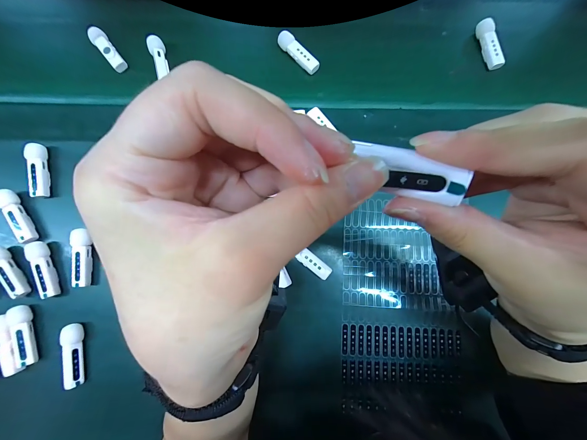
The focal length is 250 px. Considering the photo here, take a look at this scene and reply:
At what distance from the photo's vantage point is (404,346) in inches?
11.06

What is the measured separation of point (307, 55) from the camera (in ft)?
1.044

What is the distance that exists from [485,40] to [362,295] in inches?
14.20

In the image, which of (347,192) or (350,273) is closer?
(347,192)

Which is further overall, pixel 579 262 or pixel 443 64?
pixel 443 64

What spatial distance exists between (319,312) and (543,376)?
188mm

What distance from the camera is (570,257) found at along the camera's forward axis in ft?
0.260

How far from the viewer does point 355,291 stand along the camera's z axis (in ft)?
0.941

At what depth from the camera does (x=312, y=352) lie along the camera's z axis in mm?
280

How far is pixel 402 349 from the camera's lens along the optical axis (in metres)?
0.281

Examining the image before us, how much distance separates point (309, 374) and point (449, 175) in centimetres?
26.7

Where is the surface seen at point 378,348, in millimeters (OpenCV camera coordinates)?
(95, 144, 281)

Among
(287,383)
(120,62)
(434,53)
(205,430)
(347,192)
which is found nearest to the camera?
(347,192)

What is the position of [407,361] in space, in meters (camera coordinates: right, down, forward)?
(0.127, 0.157, 0.279)

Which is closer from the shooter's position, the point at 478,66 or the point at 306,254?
the point at 306,254

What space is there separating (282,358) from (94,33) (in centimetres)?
46.0

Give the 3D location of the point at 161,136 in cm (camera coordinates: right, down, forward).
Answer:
(-3.2, -2.0, 6.1)

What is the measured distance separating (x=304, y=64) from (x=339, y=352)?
1.149 feet

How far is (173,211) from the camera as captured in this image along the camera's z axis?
0.076 metres

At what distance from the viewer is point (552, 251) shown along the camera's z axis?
81 millimetres

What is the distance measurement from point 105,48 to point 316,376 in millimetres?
469

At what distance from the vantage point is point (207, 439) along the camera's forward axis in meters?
0.191

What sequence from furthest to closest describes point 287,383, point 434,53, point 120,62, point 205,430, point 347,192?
point 434,53 → point 120,62 → point 287,383 → point 205,430 → point 347,192
